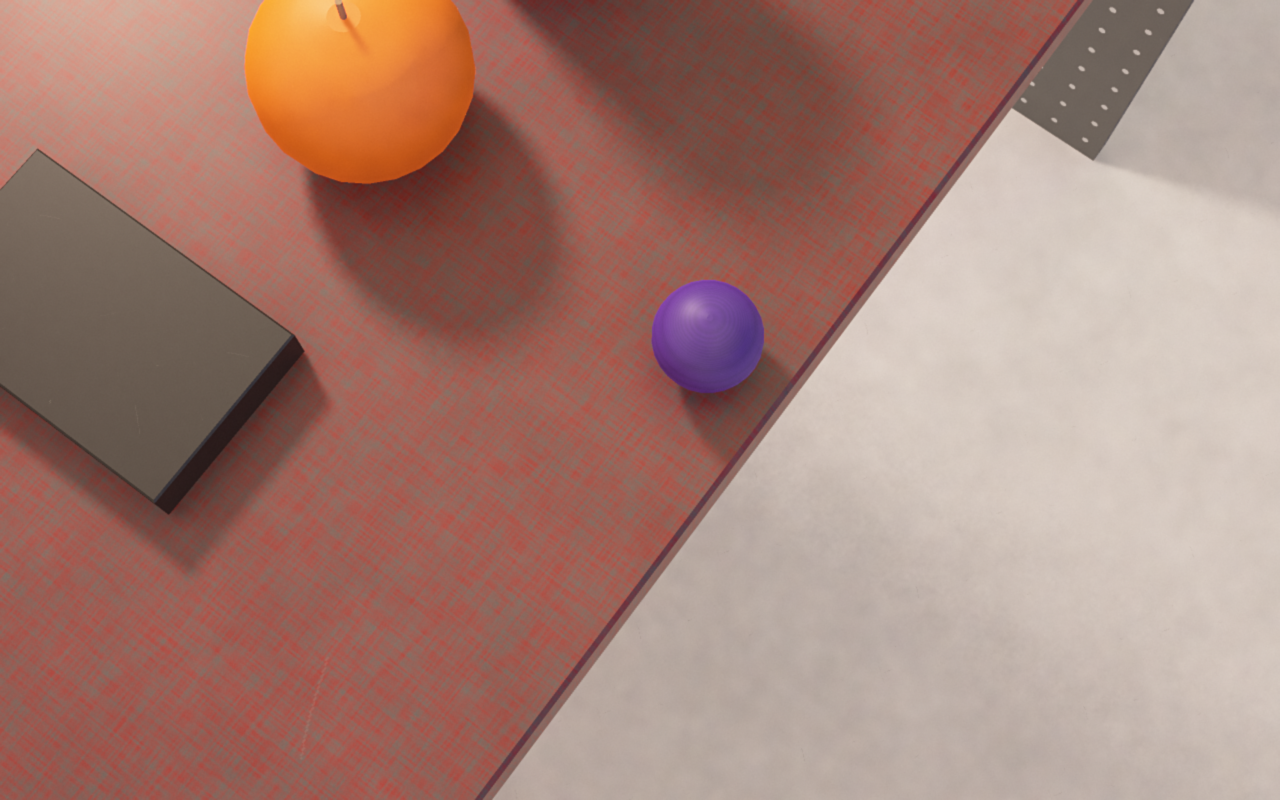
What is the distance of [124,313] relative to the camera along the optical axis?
0.599 meters

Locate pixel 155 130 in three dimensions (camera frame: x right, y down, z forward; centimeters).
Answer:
(-18.4, -10.2, 64.1)

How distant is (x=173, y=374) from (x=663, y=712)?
810 millimetres

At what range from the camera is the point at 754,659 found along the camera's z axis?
1351 millimetres

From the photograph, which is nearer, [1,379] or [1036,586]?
[1,379]

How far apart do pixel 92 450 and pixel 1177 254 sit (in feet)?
3.576

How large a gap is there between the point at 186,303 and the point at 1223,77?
1150 mm

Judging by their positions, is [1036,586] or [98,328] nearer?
[98,328]

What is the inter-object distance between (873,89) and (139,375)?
0.955 ft

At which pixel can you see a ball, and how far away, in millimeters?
(707, 336), 576 millimeters

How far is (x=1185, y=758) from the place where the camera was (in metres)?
1.329

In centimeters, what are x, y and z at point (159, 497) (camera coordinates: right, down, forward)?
(-16.5, 3.3, 58.1)

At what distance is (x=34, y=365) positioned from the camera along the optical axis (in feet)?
1.946

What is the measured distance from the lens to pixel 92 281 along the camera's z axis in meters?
0.602

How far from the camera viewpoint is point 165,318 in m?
0.598

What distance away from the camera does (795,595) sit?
1365 millimetres

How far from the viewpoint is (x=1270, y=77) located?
1.495 meters

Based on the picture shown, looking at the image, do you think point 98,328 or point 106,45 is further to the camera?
point 106,45
